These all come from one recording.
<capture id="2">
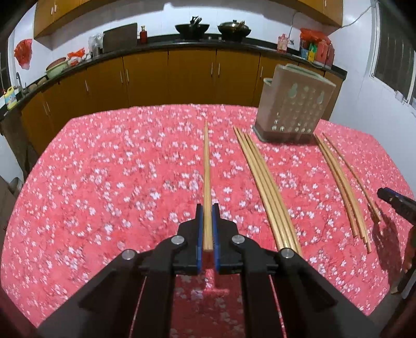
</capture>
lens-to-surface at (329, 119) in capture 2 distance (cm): 156
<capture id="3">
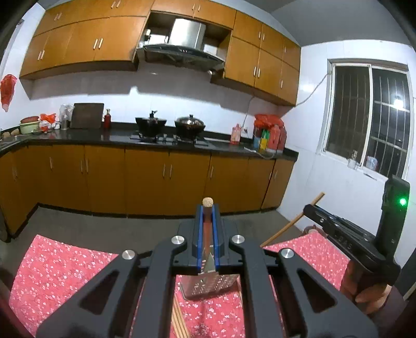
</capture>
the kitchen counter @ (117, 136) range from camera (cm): 125
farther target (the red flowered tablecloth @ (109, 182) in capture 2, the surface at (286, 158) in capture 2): surface at (286, 158) in capture 2
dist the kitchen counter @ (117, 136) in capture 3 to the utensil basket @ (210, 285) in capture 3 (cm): 138
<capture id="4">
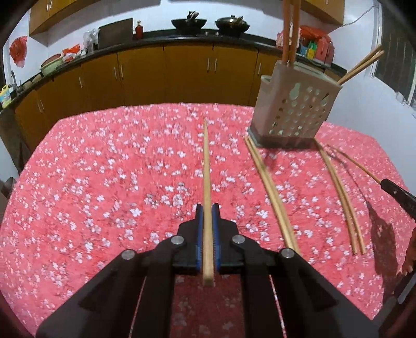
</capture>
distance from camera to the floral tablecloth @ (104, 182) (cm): 18
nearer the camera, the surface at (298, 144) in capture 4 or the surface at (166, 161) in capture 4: surface at (166, 161) in capture 4
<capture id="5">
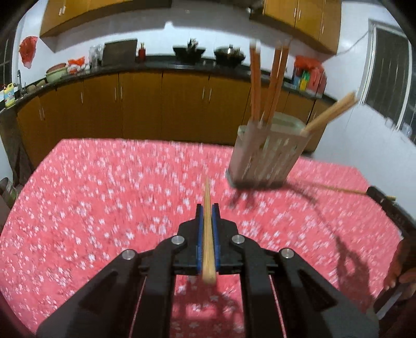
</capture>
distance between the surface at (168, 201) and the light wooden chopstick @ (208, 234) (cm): 18
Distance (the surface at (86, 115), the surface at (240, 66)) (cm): 173
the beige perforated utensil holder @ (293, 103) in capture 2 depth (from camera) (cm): 22
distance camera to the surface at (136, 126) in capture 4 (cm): 27
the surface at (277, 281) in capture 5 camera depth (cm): 6
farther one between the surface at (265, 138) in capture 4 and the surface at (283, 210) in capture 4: surface at (265, 138) in capture 4
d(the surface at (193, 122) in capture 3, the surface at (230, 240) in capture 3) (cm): 149
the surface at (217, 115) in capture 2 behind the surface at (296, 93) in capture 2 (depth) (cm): 13
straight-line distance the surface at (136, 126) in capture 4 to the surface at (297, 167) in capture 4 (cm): 29
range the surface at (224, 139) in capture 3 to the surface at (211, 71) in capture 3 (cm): 88
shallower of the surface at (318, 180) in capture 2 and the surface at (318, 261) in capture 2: surface at (318, 261) in capture 2
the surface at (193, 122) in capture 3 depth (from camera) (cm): 148
